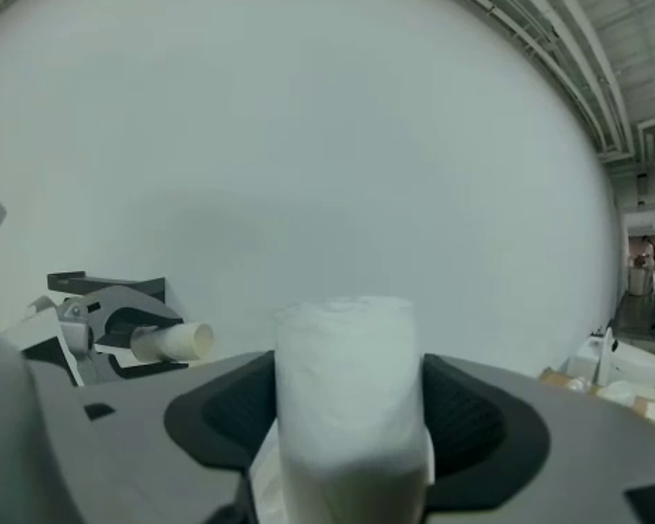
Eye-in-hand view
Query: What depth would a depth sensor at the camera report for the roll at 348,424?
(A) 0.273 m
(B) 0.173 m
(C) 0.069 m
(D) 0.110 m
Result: C
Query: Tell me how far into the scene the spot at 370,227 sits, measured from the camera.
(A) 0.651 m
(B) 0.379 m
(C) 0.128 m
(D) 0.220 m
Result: B
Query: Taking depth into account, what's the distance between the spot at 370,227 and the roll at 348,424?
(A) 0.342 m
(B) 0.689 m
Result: A
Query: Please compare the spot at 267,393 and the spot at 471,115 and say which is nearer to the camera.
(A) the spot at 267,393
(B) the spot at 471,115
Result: A
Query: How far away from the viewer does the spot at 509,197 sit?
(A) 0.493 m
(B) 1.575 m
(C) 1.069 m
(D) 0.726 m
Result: A
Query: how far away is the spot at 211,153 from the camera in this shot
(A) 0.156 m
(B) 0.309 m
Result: B
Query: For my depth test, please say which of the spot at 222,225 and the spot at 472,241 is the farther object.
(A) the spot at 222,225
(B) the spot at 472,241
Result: B
